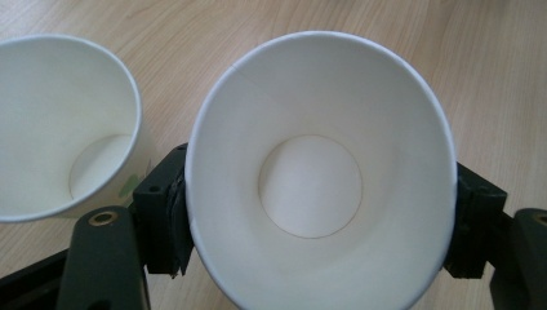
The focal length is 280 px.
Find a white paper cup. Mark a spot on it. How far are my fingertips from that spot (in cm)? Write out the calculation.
Where the fingertips would meet: pixel (298, 160), depth ≈ 11.2 cm
White paper cup: pixel (321, 158), depth ≈ 12.2 cm
Ahead = object depth − fingertip depth = 12.2 − 11.2 = 1.0 cm
Right of the fingertips ≈ 1.1 cm
Down from the fingertips ≈ -0.1 cm
Distance = √(ahead² + right² + down²) = √(1.0² + 1.1² + (-0.1)²) = 1.5 cm
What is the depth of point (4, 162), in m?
0.124
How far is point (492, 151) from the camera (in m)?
0.215
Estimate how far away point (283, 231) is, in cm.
11.4
